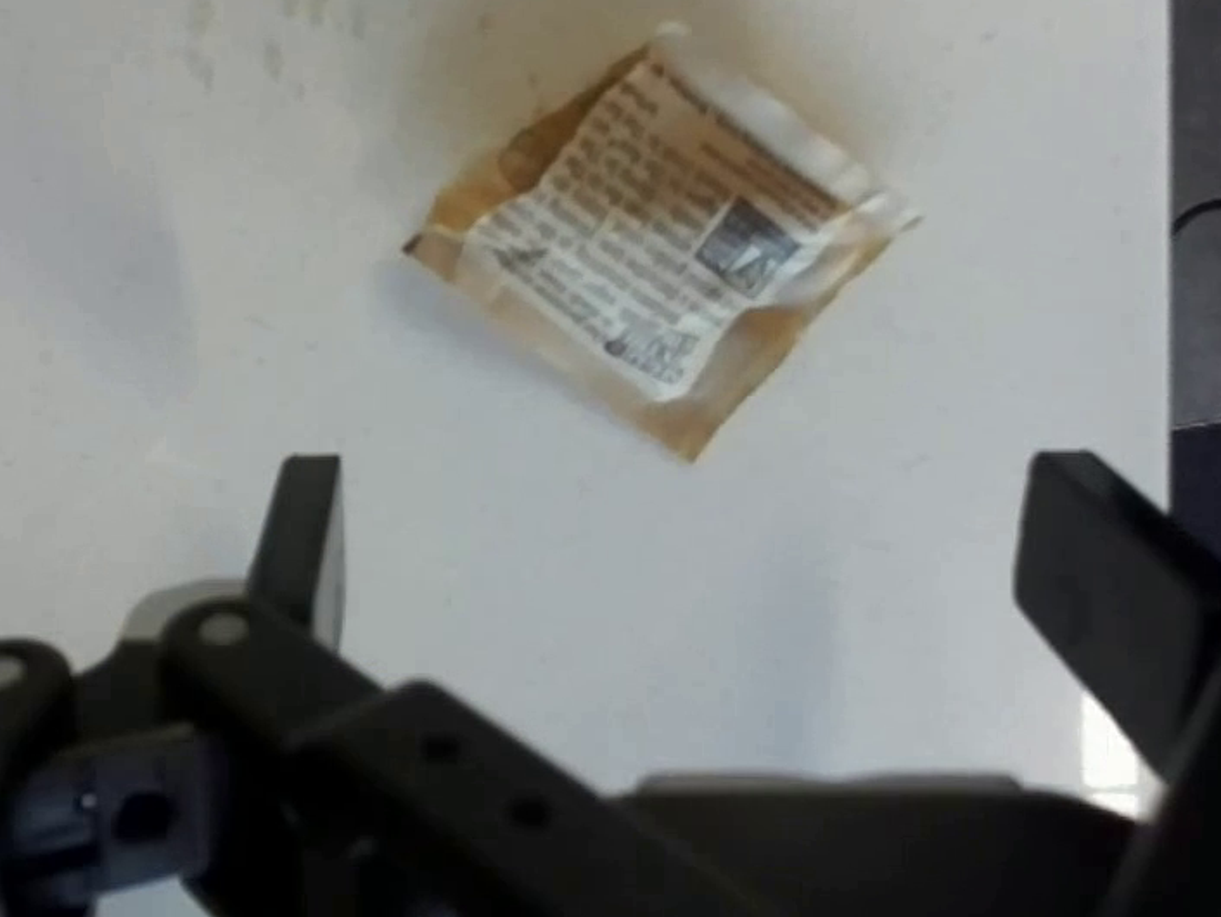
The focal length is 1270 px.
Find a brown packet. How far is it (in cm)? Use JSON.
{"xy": [654, 237], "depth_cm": 17.0}
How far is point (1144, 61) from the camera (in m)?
0.18
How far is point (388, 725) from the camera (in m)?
0.09
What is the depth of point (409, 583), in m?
0.20
